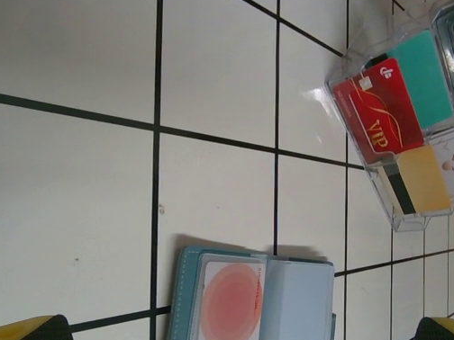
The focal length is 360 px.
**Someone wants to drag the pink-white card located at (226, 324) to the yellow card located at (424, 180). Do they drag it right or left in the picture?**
right

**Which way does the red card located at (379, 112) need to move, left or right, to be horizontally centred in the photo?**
left

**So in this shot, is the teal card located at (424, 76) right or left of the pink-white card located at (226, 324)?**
right

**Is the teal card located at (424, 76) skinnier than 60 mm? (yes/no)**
yes

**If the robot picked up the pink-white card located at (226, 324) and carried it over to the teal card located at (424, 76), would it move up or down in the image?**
up

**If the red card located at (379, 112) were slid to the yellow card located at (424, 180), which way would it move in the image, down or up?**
down

